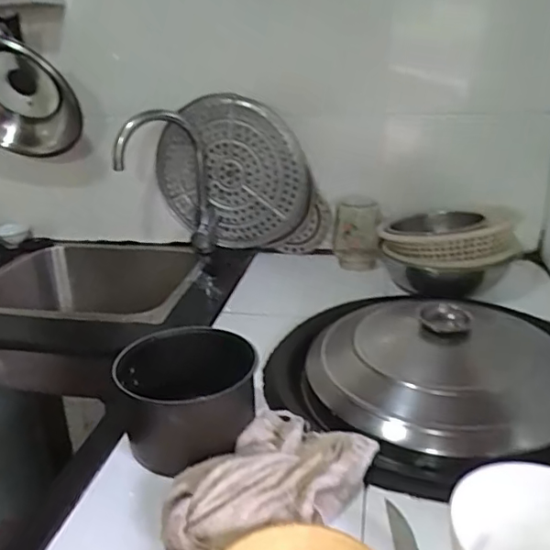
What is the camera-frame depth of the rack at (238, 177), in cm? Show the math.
Edges: (155, 172), (311, 172)
Actual size across the line of sight ≈ 34.3 cm
Size in the image = 311 − 155 = 156 px
Focal length ≈ 560 px
Depth = focal length × actual size / size in the image = 560 × 34.3 / 156 = 123.1 cm
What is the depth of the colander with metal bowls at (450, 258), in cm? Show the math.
Edges: (381, 253), (521, 249)
Actual size across the line of sight ≈ 26.6 cm
Size in the image = √((521 − 381)² + (253 − 249)²) = 140 px
Depth = focal length × actual size / size in the image = 560 × 26.6 / 140 = 106.4 cm
